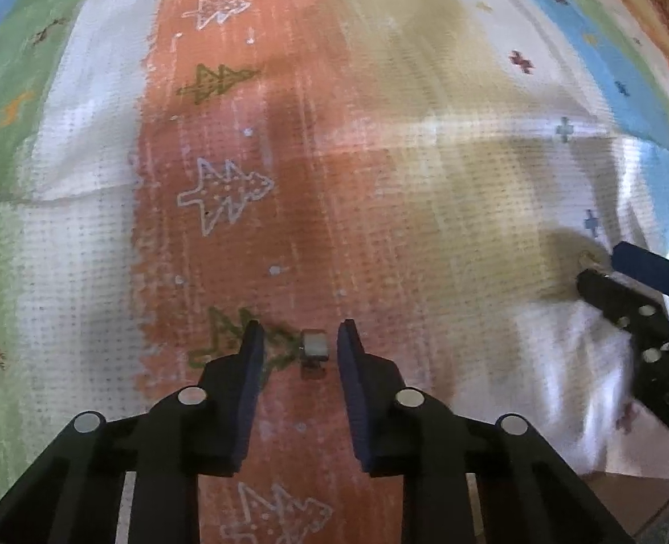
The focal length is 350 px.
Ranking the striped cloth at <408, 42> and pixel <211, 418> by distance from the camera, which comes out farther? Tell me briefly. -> Looks like the striped cloth at <408, 42>.
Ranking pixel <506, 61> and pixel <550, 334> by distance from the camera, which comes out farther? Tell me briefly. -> Looks like pixel <506, 61>.
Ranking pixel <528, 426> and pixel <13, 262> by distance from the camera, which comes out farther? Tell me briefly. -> Looks like pixel <13, 262>.
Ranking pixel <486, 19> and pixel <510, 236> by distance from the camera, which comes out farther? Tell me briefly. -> Looks like pixel <486, 19>.
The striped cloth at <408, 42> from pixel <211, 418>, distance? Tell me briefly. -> approx 204 mm
